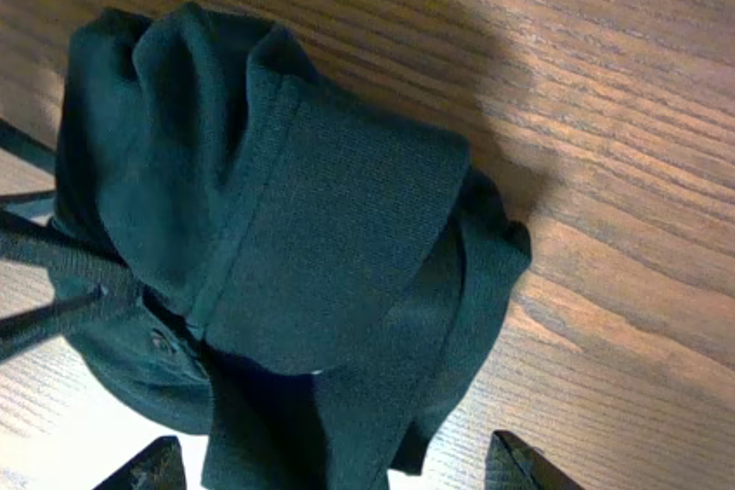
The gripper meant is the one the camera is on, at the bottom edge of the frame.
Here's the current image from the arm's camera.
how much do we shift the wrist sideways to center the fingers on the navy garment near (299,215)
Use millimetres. left 10 millimetres
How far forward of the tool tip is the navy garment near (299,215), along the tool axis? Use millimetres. approx. 92 millimetres
